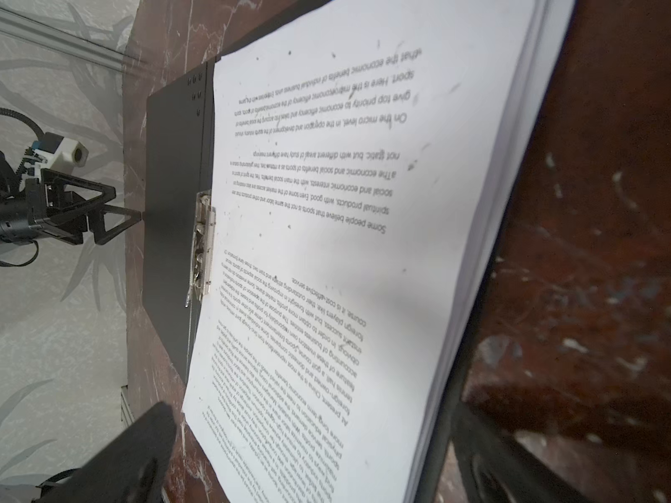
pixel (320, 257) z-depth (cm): 13.8
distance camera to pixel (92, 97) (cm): 59.8
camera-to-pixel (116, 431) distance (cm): 64.3
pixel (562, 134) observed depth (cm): 8.1
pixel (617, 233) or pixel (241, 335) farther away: pixel (241, 335)
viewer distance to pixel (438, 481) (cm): 10.1
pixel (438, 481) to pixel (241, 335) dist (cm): 14.1
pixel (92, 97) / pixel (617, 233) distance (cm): 87.4
